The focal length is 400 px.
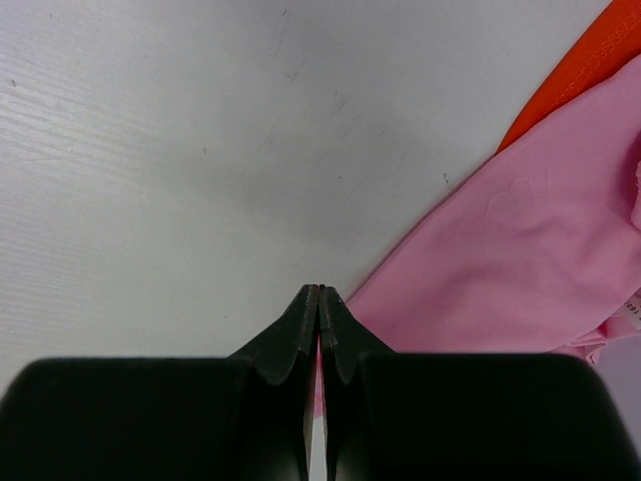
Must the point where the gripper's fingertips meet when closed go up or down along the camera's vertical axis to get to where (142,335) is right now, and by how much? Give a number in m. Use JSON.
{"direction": "down", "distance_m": 0.025}

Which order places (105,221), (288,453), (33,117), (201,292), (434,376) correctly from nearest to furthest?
(434,376)
(288,453)
(33,117)
(105,221)
(201,292)

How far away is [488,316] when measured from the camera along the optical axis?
0.200 metres

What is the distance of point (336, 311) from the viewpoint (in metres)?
0.113

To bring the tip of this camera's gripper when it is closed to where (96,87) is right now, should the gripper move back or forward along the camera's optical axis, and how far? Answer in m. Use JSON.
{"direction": "back", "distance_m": 0.023}

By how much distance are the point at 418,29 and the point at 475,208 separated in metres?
0.088

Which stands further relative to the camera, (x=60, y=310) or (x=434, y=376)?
(x=60, y=310)

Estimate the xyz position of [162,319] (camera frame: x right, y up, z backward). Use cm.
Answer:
(-7.2, -3.8, -18.5)

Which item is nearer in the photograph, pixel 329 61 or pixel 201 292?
pixel 329 61

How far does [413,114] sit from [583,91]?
0.264ft

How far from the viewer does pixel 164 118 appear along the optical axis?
0.136 metres

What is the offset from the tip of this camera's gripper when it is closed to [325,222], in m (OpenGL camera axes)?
(0.004, 0.028, -0.031)

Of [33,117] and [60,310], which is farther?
[60,310]

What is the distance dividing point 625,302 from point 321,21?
0.684 feet

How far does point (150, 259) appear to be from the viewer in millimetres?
166

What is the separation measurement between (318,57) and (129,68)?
63mm

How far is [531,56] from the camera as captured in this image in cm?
16.1

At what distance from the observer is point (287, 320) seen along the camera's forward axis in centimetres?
10.5

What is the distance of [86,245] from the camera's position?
15.4cm

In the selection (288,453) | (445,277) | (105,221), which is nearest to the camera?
(288,453)

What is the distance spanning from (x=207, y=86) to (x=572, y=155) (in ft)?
0.543

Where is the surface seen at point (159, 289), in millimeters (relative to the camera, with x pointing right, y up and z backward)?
(-70, -22, -175)

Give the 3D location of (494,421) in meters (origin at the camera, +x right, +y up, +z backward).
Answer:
(0.014, -0.014, -0.031)

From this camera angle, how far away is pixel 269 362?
0.077 metres

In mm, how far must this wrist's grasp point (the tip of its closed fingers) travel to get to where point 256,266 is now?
45

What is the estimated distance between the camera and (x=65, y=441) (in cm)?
3.0

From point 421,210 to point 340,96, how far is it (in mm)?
72
